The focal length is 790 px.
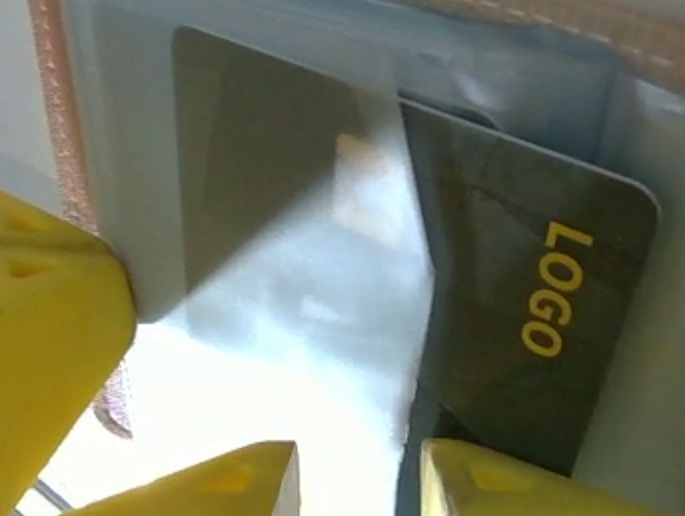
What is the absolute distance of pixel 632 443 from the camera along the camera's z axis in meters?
0.079

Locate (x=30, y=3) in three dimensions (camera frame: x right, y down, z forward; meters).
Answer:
(-0.047, -0.038, 0.115)

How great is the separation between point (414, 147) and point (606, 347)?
0.086 ft

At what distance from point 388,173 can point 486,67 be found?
0.016m

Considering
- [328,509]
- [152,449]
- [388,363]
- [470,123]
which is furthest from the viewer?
[152,449]

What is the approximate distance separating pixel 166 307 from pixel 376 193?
0.154 ft

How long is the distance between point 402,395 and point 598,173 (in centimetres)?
3.7

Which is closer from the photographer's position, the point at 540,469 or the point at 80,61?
the point at 540,469

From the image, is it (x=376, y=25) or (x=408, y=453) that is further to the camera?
(x=408, y=453)

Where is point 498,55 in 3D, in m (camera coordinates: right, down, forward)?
(0.014, -0.018, 0.067)

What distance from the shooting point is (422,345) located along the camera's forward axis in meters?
0.086

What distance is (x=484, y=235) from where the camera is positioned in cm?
7.5

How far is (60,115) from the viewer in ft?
0.393

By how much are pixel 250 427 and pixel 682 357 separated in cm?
6.3

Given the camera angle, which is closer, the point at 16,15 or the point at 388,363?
the point at 388,363

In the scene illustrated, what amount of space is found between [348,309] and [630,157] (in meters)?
0.038

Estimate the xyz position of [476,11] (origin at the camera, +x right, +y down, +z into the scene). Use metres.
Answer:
(0.013, -0.024, 0.074)

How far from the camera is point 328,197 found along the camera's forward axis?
8.5cm

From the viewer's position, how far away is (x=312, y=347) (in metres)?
0.098

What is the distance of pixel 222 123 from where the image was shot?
0.090 metres

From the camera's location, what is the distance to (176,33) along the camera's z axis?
0.088 m

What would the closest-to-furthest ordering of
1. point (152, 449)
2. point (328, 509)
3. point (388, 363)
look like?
point (388, 363)
point (328, 509)
point (152, 449)

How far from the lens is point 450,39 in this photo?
69 millimetres
